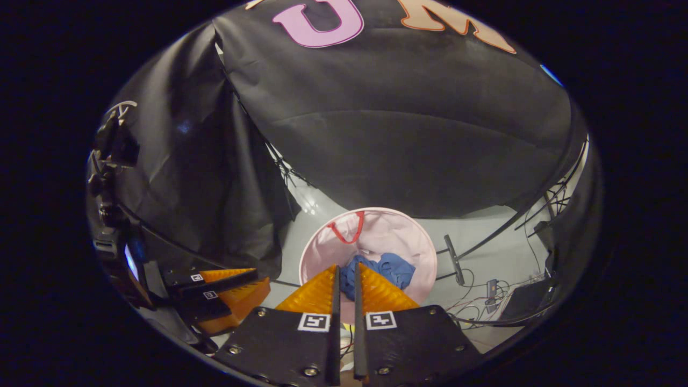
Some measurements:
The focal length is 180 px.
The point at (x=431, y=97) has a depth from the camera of 35.0 cm.
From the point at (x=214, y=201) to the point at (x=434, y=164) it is 91.2 cm.
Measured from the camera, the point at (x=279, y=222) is 94.1 cm away.
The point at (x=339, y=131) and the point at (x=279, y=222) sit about 67.7 cm from each other.
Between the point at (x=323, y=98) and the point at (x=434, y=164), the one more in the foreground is the point at (x=323, y=98).
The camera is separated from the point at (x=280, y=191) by 90.5 cm.
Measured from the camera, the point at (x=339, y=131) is 57.3 cm away.
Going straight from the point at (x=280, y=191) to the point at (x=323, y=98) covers 61.3 cm.
